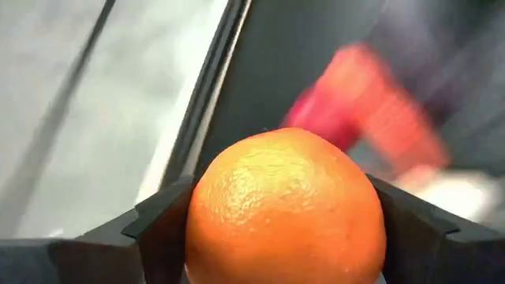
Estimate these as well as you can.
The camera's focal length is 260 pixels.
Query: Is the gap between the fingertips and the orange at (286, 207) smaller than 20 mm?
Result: nope
